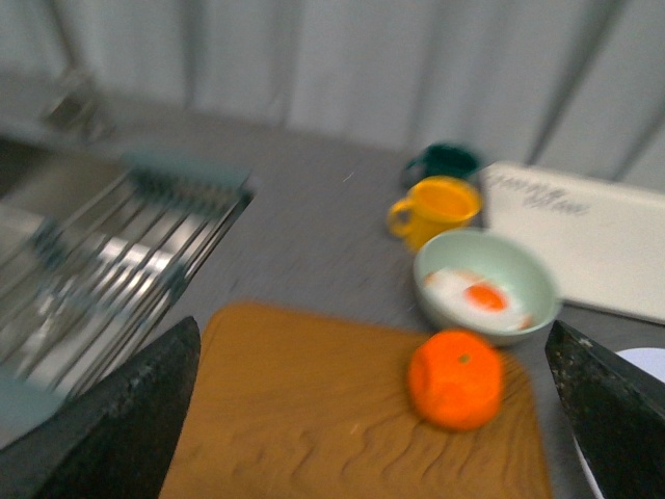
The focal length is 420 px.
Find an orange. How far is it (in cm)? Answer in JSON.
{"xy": [455, 379], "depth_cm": 30.2}
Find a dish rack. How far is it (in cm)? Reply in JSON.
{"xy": [94, 260], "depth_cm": 51.1}
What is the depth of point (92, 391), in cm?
7.2
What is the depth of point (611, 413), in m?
0.08
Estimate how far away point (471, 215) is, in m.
0.45
